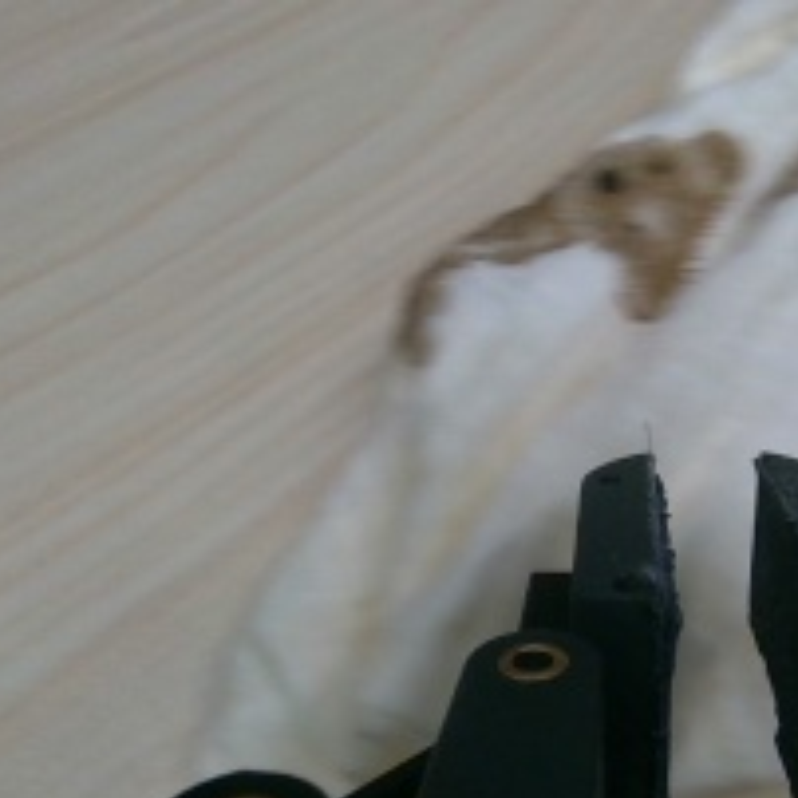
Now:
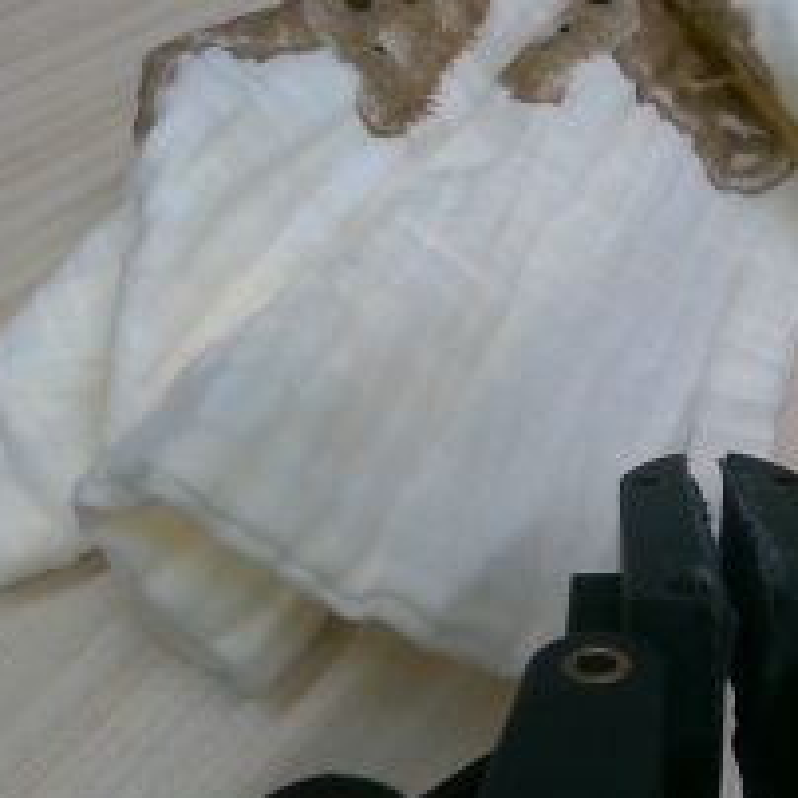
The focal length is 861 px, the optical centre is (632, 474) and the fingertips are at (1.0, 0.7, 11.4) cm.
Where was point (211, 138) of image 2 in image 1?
[482, 370]
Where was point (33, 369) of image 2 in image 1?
[309, 614]
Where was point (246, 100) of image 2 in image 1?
[512, 316]
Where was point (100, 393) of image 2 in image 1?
[372, 639]
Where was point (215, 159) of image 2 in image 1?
[485, 393]
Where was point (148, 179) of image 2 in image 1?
[425, 423]
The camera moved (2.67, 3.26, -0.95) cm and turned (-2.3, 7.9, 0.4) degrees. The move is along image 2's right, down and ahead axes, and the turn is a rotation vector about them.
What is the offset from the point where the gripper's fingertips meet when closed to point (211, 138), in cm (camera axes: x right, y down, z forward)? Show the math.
In image 1: (482, 370)
Lens distortion: small
Without the rotation = (482, 370) rotated by (2.3, -7.9, -0.4) degrees = (354, 332)
Parallax in y = 332 - 138 = 194 px
Pixels from centre = 332 - 474 = -142 px
Depth = (focal length × move down - pixels from centre × move ahead) / parallax = (861 × 3.26 - (-142) × (-0.95)) / 194 = (2806.86 - 134.9) / 194 = 2671.96 / 194 = 13.8 cm
Right of the camera = (x - centre x) × depth / focal length = (211 - 632) × 13.8 / 861 = -6.7 cm
Down from the camera = (y - centre y) × depth / focal length = (138 - 474) × 13.8 / 861 = -5.4 cm
From the fingertips = (right, down, depth) - fingertips = (-6.7, -5.4, 13.8) - (1.0, 0.7, 11.4) = (-7.7, -6.1, 2.4) cm
Between the fingers? no
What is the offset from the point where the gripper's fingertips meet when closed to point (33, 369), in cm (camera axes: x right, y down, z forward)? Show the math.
In image 1: (309, 614)
Lens distortion: small
Without the rotation = (309, 614) rotated by (2.3, -7.9, -0.4) degrees = (169, 589)
Parallax in y = 589 - 369 = 220 px
Pixels from centre = 589 - 474 = 115 px
Depth = (focal length × move down - pixels from centre × move ahead) / parallax = (861 × 3.26 - 115 × (-0.95)) / 220 = (2806.86 - (-109.25)) / 220 = 2916.11 / 220 = 13.3 cm
Right of the camera ≈ -9.4 cm
Down from the camera ≈ -1.7 cm
From the fingertips = (right, down, depth) - fingertips = (-9.4, -1.7, 13.3) - (1.0, 0.7, 11.4) = (-10.4, -2.4, 1.9) cm
Between the fingers? no
